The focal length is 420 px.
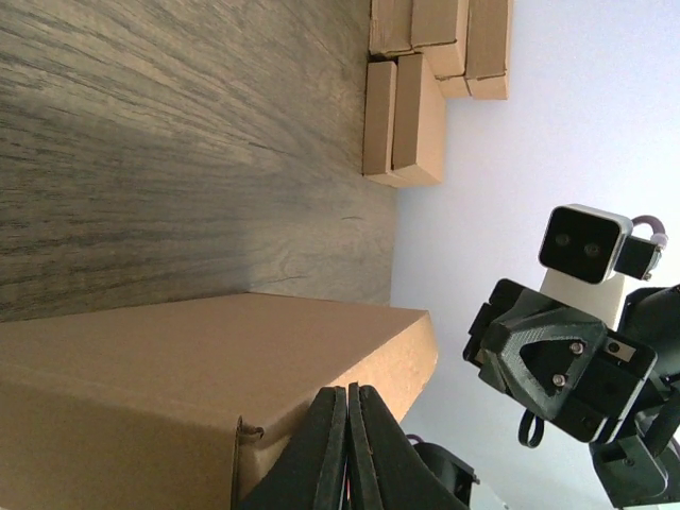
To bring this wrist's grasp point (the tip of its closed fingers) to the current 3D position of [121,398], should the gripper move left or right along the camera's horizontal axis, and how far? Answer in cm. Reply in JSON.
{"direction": "left", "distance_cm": 4.6}

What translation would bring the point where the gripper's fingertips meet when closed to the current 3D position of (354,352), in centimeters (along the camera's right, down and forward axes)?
(0.3, -0.4, 4.1)

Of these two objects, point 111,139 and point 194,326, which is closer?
point 194,326

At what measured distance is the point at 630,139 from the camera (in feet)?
1.99

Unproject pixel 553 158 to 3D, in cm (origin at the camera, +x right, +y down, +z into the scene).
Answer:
(32.5, -15.5, 64.3)

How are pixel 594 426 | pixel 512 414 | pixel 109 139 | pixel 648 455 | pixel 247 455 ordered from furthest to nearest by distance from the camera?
pixel 512 414 > pixel 648 455 > pixel 594 426 > pixel 109 139 > pixel 247 455

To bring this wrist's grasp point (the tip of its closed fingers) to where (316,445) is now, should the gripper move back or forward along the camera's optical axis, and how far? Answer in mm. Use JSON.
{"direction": "back", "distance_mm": 29}

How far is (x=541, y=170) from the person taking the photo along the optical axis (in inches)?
25.60

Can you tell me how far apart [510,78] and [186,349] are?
686 millimetres

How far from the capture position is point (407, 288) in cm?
74.1

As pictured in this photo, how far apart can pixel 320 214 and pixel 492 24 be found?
37.0 centimetres

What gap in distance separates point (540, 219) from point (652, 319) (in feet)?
1.28

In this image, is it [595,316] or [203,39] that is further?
[595,316]

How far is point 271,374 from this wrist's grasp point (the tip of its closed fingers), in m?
0.02

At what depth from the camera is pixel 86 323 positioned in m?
0.16

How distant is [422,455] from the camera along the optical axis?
438mm

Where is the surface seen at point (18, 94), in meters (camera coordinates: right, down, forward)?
(-0.120, -0.061, 0.152)

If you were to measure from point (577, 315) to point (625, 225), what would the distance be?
5.9 centimetres

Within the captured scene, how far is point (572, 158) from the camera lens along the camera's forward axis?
0.63m

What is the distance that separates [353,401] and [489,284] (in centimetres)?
65.3

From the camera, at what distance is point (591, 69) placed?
615mm

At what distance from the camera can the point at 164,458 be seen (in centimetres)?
7.7

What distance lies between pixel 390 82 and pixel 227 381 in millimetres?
470

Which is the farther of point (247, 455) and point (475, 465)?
point (475, 465)

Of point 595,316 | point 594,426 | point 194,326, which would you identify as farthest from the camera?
point 595,316

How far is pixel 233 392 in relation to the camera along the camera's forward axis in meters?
0.09

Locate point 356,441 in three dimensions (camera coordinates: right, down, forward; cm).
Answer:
(0.2, 3.1, 7.1)
